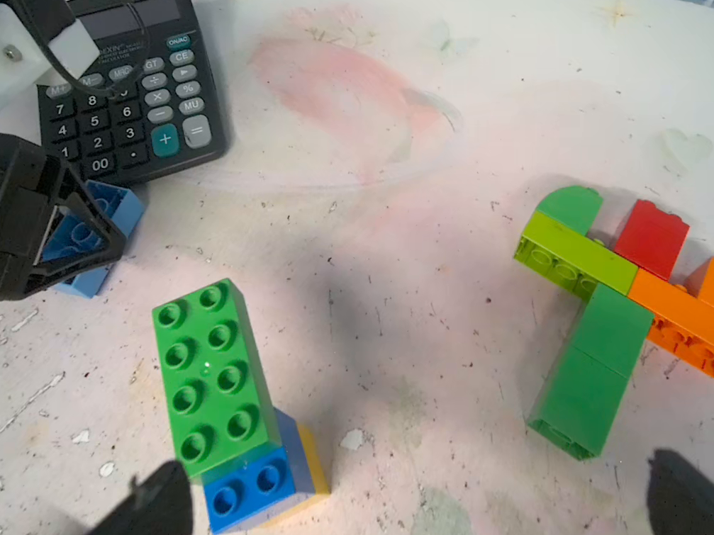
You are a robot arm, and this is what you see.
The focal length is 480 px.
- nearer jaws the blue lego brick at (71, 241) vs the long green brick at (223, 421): the long green brick
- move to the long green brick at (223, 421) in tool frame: 6.6 centimeters left, 5.3 centimeters down, 5.7 centimeters forward
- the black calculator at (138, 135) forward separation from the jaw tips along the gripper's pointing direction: 26.0 centimeters
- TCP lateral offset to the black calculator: 19.4 centimeters left
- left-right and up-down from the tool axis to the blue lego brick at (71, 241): 19.7 centimeters left, 5.5 centimeters down
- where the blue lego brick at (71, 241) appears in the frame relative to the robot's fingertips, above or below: above
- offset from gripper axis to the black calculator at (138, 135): 19.4 centimeters left, 2.4 centimeters down
